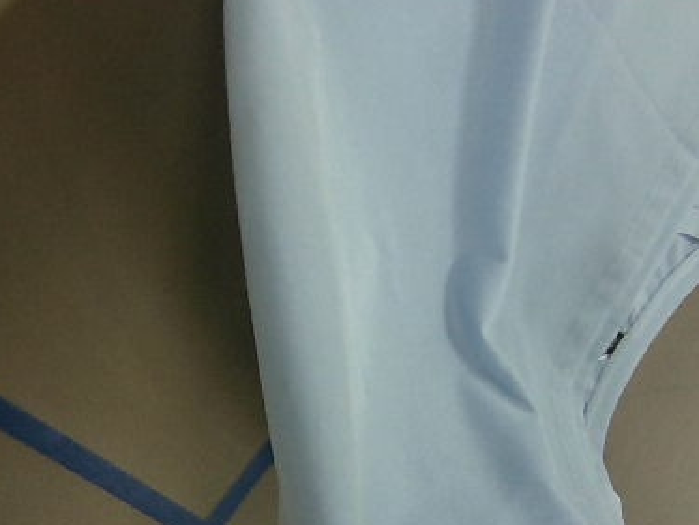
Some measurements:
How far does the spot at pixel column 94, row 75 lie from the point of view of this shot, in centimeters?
28.1 centimeters
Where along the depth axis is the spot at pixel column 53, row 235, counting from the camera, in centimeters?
28.2 centimeters
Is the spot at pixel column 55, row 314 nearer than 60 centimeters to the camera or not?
yep
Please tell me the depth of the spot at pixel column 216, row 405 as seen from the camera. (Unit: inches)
13.1 inches
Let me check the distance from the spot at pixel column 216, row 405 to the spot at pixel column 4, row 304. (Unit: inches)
3.6 inches
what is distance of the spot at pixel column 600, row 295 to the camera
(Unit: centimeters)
45.2 centimeters
